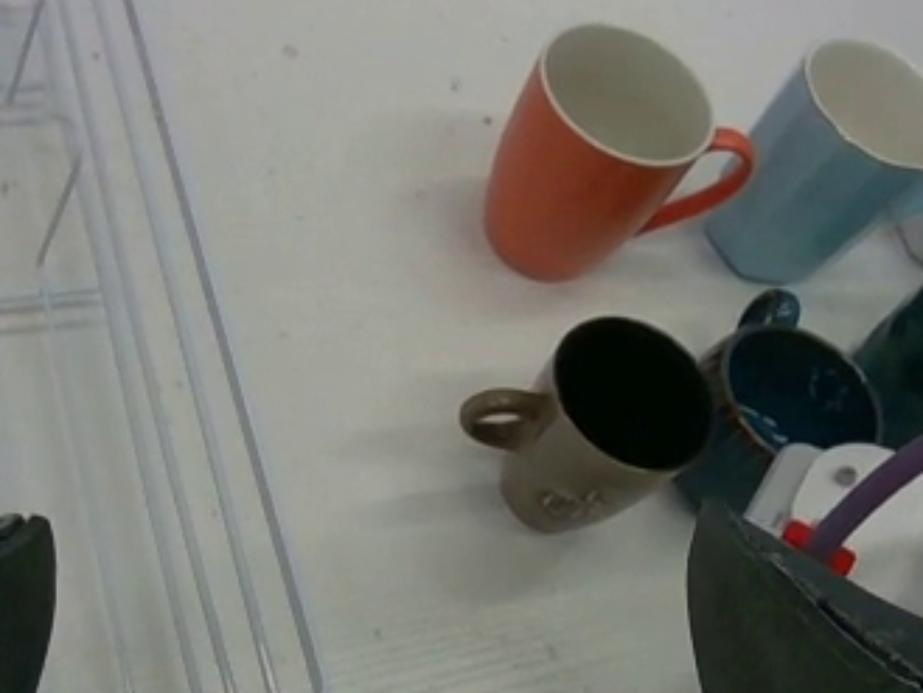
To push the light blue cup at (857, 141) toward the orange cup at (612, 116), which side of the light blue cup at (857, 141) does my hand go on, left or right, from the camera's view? right
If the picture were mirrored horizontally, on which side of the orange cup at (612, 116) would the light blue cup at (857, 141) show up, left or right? left
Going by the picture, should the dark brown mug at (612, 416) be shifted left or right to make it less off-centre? left
